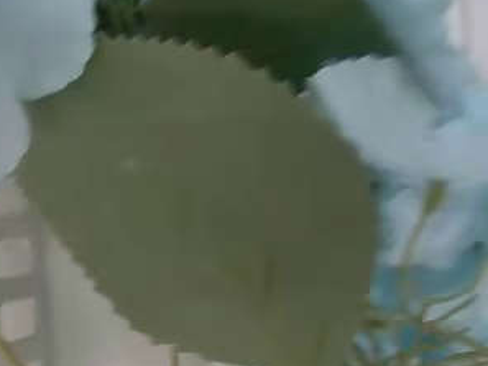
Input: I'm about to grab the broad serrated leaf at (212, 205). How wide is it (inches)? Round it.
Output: About 3 inches.
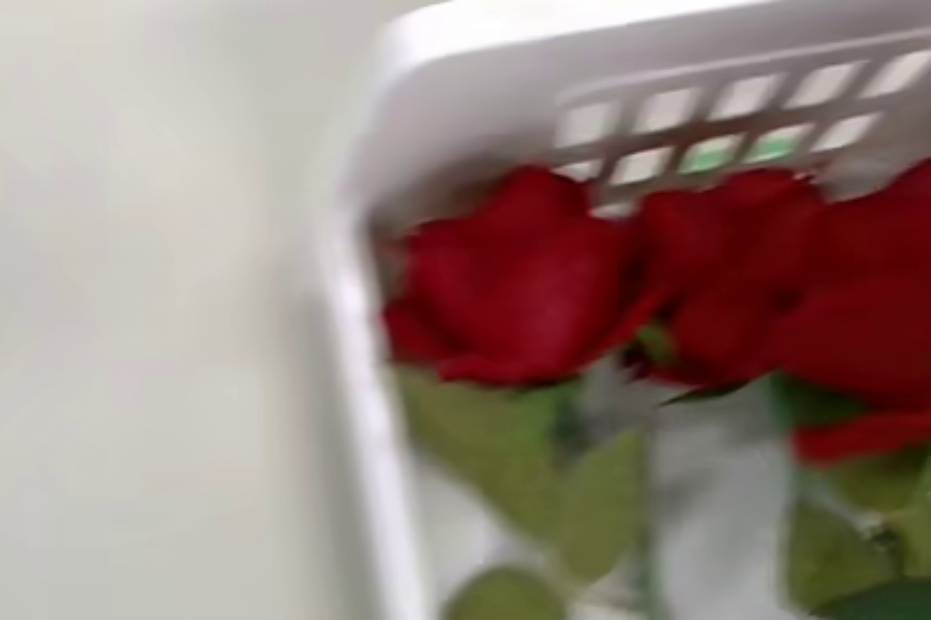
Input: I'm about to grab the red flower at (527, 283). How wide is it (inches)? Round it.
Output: About 2 inches.
